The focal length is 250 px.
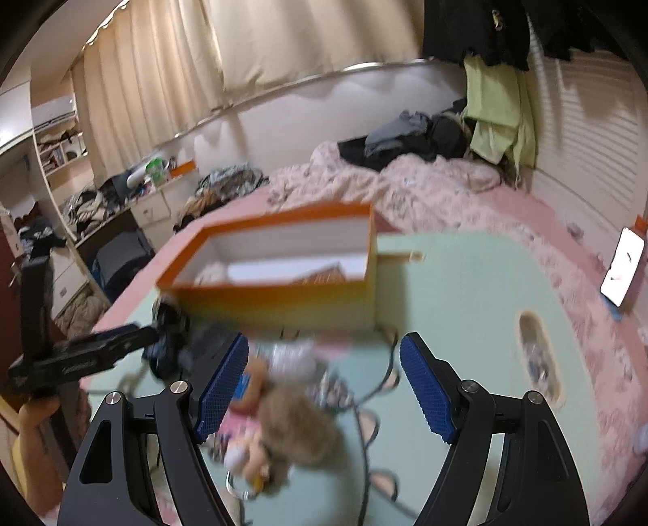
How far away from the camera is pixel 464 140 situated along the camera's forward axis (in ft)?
2.773

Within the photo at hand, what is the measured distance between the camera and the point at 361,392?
6.52 inches

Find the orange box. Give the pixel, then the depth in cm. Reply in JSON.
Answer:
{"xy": [284, 300], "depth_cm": 19.1}

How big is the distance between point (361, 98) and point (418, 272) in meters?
1.160

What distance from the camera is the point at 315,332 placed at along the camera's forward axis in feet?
0.715

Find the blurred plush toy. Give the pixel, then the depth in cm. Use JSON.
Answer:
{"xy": [292, 425], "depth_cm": 12.3}

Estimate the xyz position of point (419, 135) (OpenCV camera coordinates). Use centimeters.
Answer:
(38.5, -56.3, 85.2)

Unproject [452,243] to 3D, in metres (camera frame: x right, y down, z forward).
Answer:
(0.153, -0.036, 0.271)

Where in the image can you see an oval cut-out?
(539, 356)

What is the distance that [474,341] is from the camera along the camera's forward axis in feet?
0.561

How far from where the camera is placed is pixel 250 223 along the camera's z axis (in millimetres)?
293

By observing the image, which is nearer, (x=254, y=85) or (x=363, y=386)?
(x=363, y=386)

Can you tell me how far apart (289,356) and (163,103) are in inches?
64.96

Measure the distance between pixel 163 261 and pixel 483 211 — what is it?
1149 millimetres

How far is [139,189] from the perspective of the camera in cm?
123.6

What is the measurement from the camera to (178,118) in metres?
1.078

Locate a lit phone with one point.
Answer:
(622,271)

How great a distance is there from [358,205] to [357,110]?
1.102 meters

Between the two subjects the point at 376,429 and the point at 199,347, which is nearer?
the point at 376,429

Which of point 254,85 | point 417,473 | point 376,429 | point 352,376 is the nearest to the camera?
point 417,473

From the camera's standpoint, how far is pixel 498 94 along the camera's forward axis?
535mm
